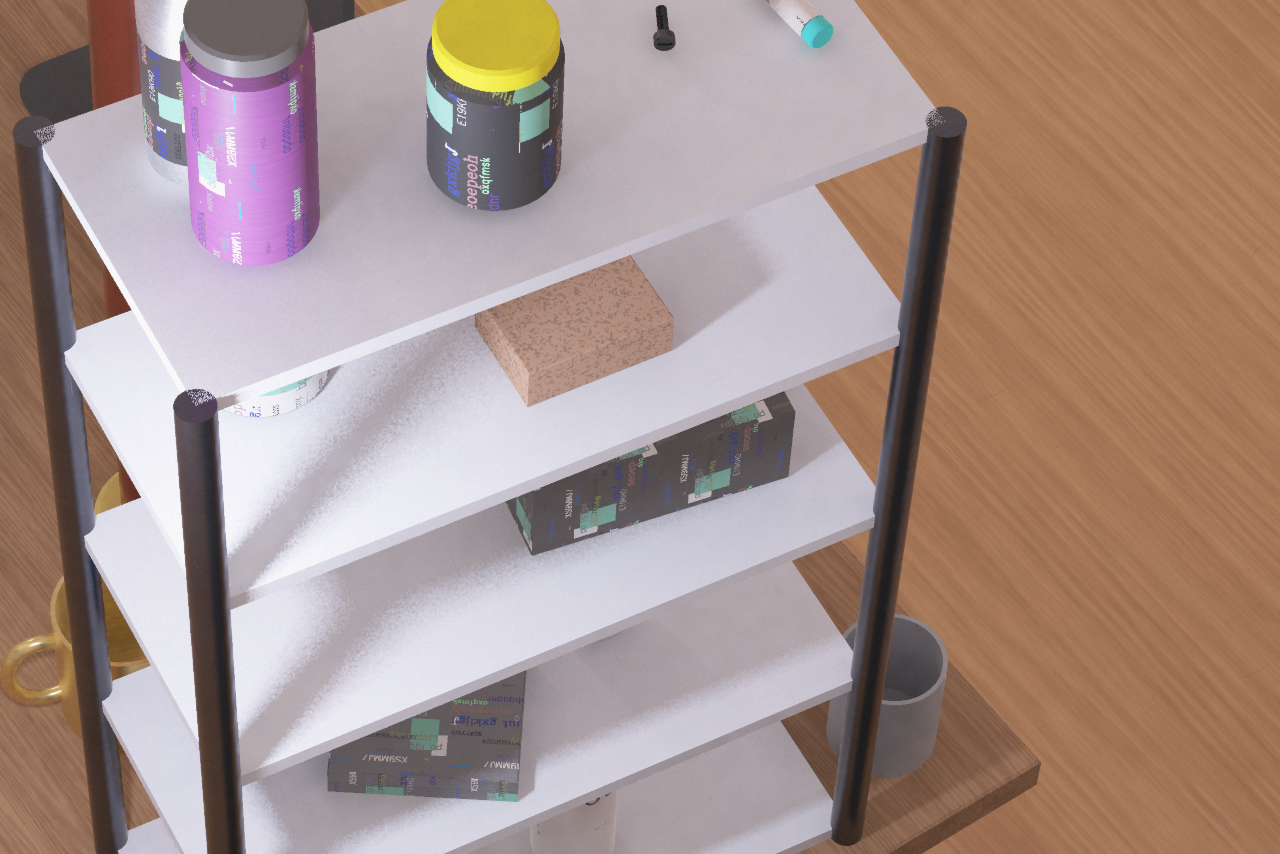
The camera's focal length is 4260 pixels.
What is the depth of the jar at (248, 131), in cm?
201.6
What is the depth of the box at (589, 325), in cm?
227.7
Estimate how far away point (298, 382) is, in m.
2.23
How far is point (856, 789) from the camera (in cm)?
264.1
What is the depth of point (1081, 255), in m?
4.09
